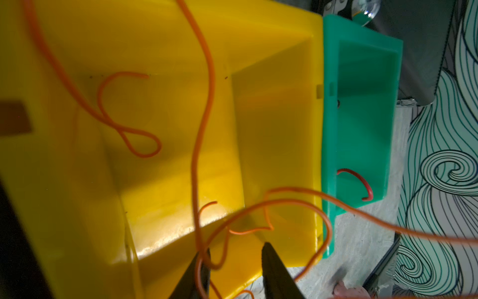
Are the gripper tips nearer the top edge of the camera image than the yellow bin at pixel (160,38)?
no
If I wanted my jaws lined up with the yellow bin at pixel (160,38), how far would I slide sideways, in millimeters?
left by 29 millimetres
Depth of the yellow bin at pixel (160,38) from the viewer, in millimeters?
about 67 millimetres
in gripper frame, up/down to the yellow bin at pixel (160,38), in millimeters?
up by 96 millimetres
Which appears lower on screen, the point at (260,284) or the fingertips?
the point at (260,284)
